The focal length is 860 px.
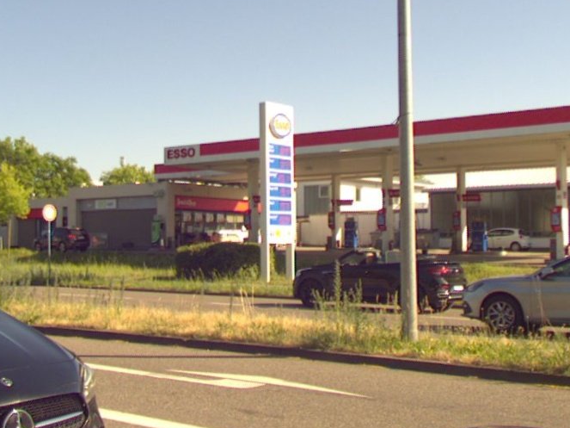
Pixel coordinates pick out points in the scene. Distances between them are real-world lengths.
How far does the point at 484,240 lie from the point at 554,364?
40.5m

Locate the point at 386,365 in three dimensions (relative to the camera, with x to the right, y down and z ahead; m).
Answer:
(1.06, 1.57, 9.36)

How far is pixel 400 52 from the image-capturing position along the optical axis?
1006 cm

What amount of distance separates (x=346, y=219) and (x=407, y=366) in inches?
2246

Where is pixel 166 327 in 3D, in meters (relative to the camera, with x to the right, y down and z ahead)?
(-1.61, 1.49, 11.43)

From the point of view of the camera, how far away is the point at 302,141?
40585 mm

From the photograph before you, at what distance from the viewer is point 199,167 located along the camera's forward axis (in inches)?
1853

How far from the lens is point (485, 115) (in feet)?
117

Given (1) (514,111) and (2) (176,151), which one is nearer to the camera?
(1) (514,111)

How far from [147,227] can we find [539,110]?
28.4 metres

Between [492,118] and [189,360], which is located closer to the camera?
[189,360]

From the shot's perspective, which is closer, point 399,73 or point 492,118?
point 399,73

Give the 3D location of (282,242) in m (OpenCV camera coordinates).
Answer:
(-0.16, 1.03, 31.92)

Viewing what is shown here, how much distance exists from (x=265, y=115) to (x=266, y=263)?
5.21 metres

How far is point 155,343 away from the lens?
36.6ft

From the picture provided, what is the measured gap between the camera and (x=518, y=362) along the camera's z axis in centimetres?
893

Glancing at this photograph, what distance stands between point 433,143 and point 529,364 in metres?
28.8

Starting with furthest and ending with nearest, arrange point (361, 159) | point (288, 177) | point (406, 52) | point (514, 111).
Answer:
point (361, 159) > point (514, 111) > point (288, 177) > point (406, 52)

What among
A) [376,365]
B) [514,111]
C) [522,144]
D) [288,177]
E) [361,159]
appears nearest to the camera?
[376,365]

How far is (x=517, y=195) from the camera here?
59269 mm

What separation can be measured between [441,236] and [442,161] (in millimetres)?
19103

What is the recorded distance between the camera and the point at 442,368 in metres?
9.12

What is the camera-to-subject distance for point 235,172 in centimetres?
4998
